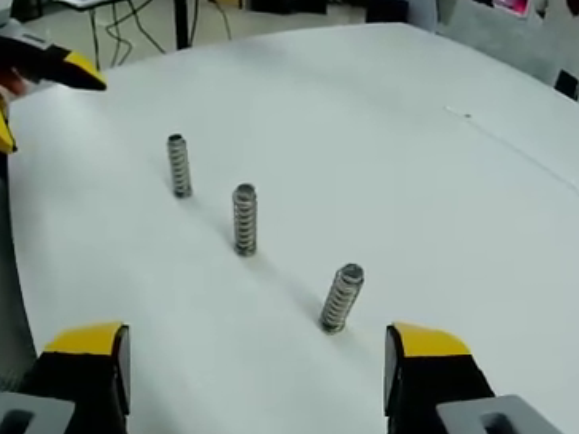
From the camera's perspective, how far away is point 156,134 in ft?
1.187

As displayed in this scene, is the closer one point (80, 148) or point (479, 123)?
point (80, 148)

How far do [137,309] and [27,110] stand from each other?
43.8 cm

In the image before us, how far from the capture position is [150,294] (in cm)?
21.4

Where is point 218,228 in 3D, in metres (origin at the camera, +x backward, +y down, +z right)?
(-0.265, 0.009, -0.056)

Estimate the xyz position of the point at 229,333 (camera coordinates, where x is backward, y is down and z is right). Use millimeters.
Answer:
(-201, 73, -36)

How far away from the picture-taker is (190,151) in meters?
0.340

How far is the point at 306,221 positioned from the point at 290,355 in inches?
4.63

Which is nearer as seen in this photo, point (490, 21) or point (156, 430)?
point (156, 430)

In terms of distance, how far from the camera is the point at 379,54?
67.0 cm

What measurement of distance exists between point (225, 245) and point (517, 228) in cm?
29.0

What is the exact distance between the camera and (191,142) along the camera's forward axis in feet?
1.161

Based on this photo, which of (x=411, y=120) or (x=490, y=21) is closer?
(x=411, y=120)

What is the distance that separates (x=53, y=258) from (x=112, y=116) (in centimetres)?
24.4

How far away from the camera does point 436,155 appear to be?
1.233 feet

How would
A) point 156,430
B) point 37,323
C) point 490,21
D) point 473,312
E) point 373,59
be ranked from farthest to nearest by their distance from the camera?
point 490,21 > point 373,59 > point 473,312 > point 37,323 > point 156,430

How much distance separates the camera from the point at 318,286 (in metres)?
0.232

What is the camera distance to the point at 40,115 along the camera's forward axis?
39.1 cm

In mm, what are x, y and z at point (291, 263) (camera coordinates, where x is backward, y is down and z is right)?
(-246, 34, 2)

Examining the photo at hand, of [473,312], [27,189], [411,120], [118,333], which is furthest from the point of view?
[411,120]

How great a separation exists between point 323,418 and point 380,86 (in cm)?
50.6

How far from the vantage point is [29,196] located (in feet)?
0.877

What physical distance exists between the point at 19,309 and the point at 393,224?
329 mm
